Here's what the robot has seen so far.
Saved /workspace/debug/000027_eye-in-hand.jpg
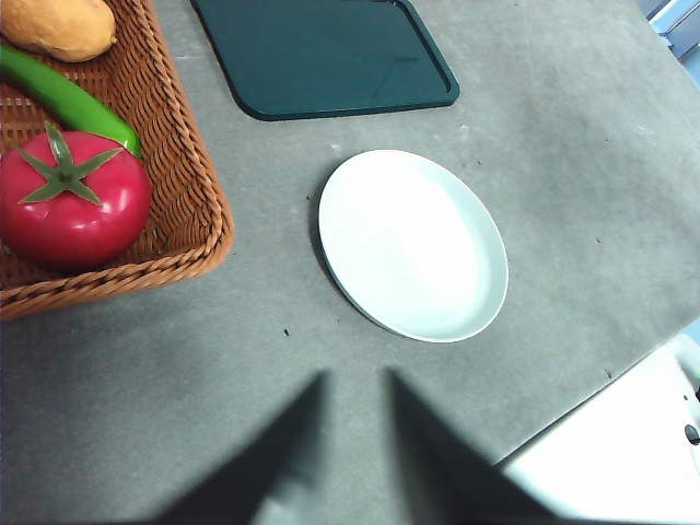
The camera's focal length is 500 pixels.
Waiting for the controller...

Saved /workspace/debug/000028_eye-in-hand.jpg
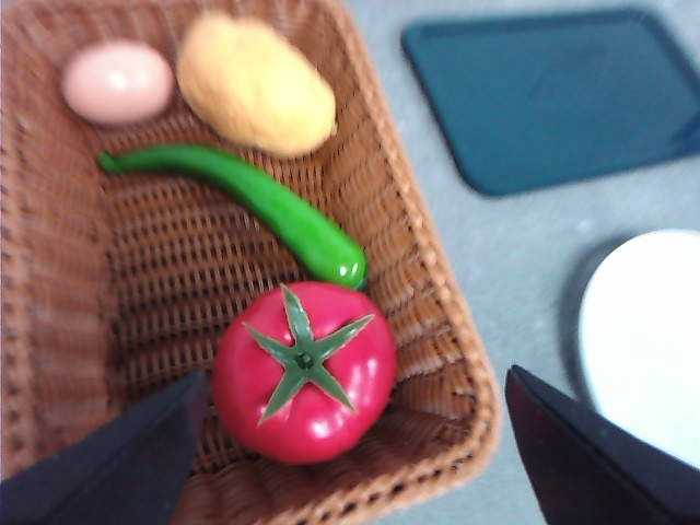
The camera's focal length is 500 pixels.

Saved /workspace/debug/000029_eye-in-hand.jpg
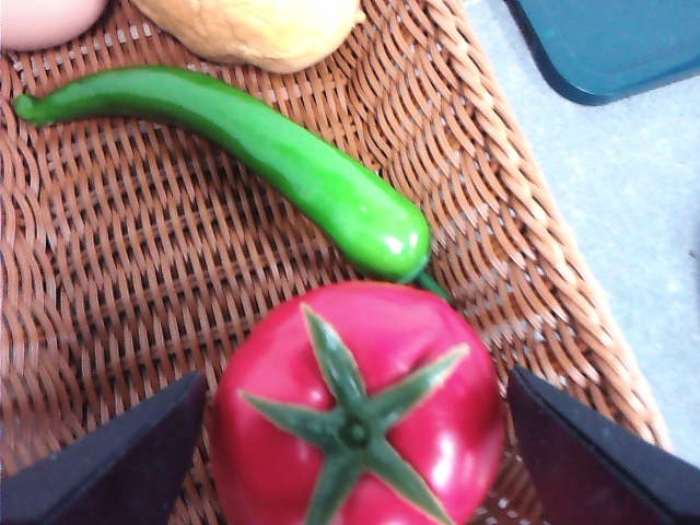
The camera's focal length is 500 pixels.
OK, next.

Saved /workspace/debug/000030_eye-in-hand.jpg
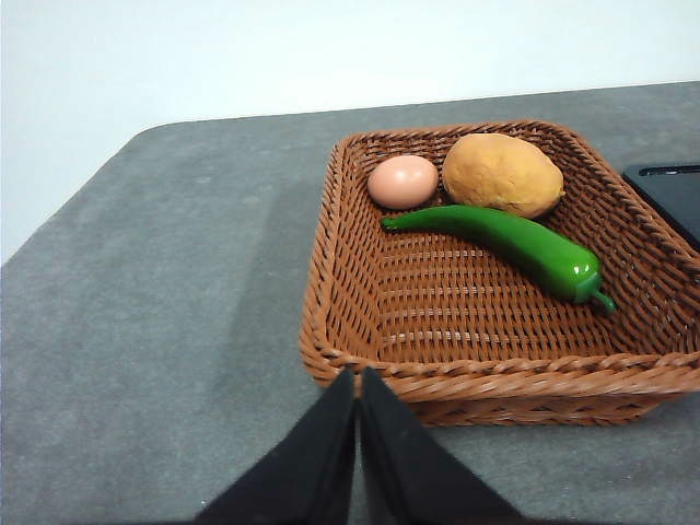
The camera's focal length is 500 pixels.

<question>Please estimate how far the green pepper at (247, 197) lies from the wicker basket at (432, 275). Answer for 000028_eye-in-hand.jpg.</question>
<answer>Around 10.9 cm</answer>
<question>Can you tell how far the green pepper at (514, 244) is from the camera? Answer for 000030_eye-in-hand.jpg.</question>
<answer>Around 31.8 cm</answer>
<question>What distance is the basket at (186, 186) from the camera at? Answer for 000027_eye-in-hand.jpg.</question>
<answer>Around 32.3 cm</answer>
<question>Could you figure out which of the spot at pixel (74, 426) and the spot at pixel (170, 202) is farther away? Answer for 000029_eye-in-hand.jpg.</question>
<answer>The spot at pixel (170, 202)</answer>
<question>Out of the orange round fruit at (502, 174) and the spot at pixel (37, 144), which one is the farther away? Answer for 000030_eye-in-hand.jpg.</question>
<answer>The spot at pixel (37, 144)</answer>
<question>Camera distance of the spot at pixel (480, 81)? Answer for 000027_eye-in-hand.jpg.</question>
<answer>Around 61.3 cm</answer>
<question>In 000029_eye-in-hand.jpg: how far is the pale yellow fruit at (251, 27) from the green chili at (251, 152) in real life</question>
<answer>Around 4.3 cm</answer>
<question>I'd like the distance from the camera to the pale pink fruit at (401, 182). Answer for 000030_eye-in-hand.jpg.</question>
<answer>Around 39.3 cm</answer>
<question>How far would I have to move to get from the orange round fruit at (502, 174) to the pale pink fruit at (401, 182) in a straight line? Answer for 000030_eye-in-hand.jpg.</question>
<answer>Around 7.8 cm</answer>
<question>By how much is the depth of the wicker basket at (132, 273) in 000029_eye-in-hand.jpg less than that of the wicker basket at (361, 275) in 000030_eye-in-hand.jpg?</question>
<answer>12.4 cm</answer>
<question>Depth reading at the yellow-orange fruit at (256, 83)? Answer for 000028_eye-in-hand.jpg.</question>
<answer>Around 26.5 cm</answer>
